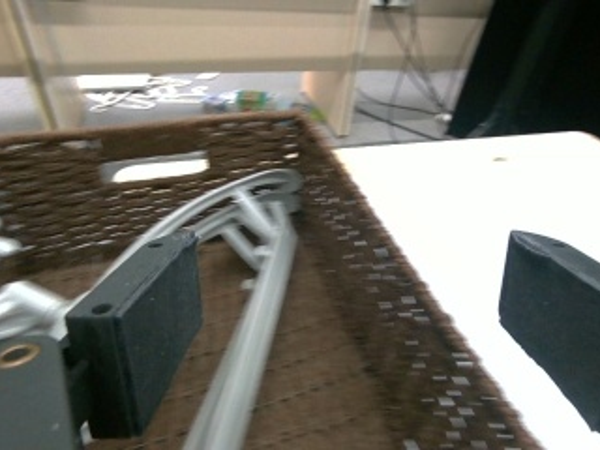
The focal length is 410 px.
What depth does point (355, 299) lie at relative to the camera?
0.975 feet

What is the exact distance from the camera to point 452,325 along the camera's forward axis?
19.4 cm

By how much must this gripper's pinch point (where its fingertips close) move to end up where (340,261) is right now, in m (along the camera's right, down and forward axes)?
(0.017, 0.021, 0.204)

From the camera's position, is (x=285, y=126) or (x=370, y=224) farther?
(x=285, y=126)

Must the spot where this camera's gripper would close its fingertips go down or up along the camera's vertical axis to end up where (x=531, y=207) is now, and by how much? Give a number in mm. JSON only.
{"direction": "up", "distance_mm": 29}

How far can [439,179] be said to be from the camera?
51.7 cm

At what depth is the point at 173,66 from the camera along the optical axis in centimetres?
154.5

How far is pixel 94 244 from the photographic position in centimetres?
36.0

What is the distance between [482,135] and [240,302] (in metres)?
1.508

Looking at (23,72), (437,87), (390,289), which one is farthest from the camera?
(437,87)

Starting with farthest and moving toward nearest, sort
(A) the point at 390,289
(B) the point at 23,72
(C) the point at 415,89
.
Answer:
(C) the point at 415,89 > (B) the point at 23,72 > (A) the point at 390,289

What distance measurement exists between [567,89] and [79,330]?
1561 millimetres

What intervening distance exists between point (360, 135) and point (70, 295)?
174.7cm

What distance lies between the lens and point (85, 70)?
1475mm

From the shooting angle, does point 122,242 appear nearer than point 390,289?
No

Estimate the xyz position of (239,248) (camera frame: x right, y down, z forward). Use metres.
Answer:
(-0.052, 0.020, 0.352)

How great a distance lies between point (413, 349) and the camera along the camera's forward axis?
22.6cm

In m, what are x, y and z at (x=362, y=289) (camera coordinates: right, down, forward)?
(0.044, 0.045, 0.282)

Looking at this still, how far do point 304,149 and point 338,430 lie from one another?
0.723 ft

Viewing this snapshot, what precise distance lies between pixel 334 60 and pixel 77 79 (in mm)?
1231

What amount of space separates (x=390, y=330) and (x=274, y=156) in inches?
7.70

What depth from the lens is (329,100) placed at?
1.974 meters

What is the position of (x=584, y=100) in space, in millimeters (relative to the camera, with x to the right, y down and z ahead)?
(878, -385, 1208)

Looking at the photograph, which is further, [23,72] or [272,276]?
[23,72]

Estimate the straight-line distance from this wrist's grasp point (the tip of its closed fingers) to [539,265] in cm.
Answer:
4.6

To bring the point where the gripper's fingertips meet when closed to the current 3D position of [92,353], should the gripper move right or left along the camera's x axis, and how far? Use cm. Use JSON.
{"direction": "left", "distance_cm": 4.9}

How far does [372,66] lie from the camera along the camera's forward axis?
5.731 ft
